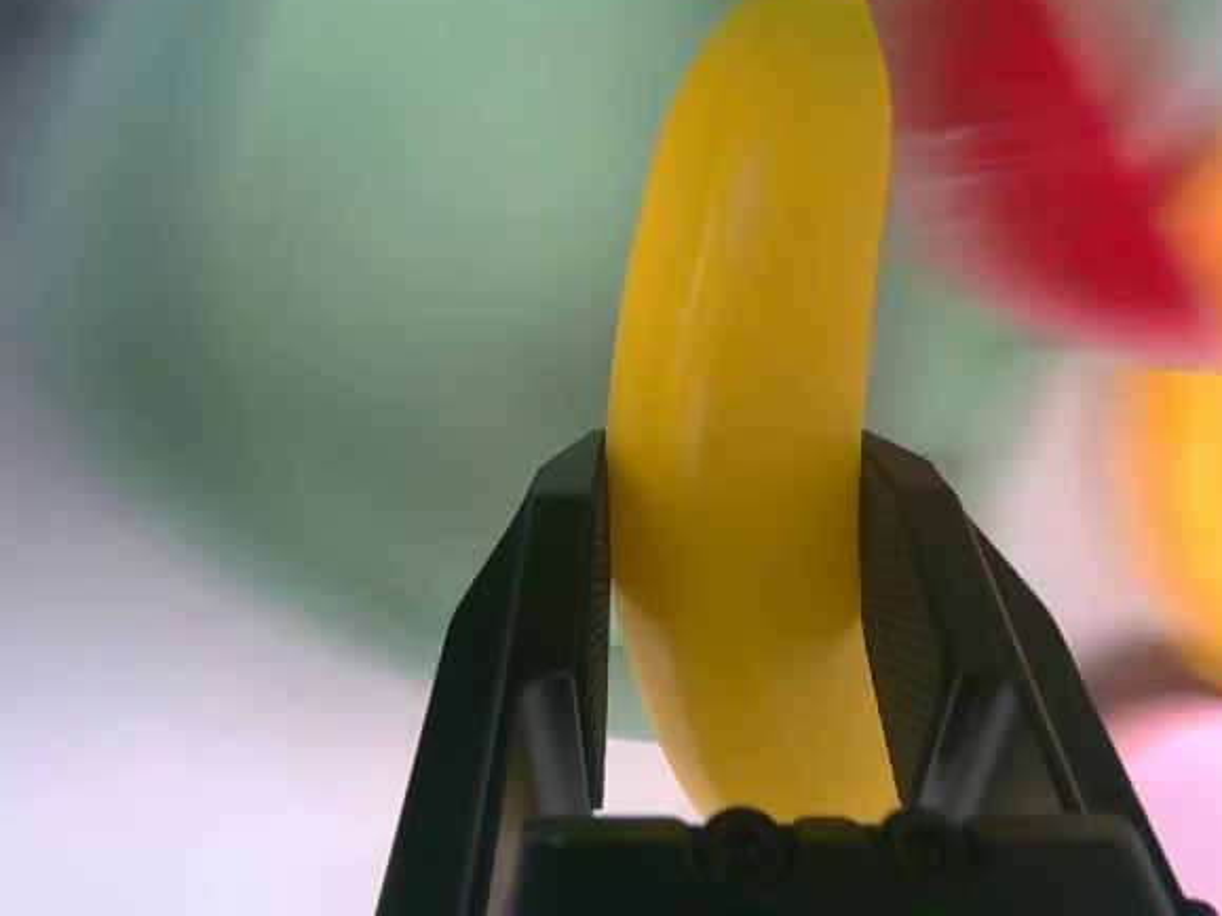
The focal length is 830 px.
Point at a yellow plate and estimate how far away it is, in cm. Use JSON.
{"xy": [739, 383], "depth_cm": 10.7}
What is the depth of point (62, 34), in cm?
16.1
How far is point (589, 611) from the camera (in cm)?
9.0
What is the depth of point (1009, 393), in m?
0.230
